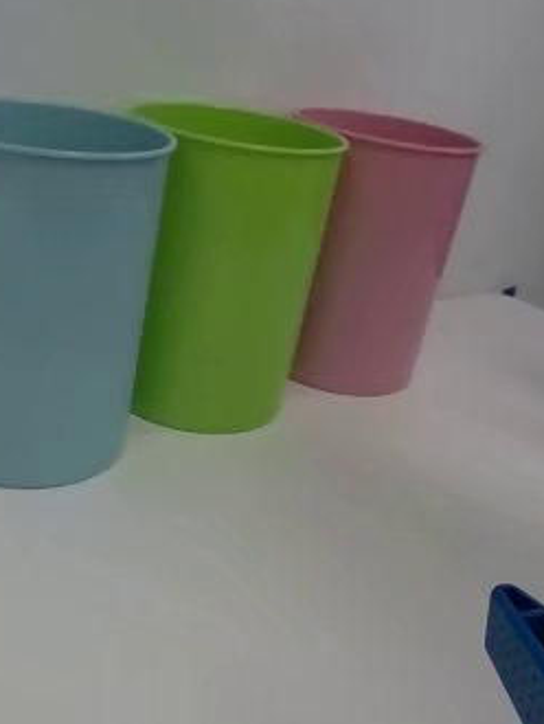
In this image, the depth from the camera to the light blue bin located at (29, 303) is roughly 0.477 metres.
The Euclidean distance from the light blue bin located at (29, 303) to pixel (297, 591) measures 0.222 metres.
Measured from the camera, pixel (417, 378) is 0.805 metres away.
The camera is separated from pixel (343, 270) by 0.697 metres.
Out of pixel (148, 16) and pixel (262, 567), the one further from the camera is pixel (148, 16).
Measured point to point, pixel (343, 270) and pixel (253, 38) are 0.198 metres apart.
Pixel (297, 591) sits 0.488 metres from the camera.
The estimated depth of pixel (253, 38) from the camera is 0.689 metres.
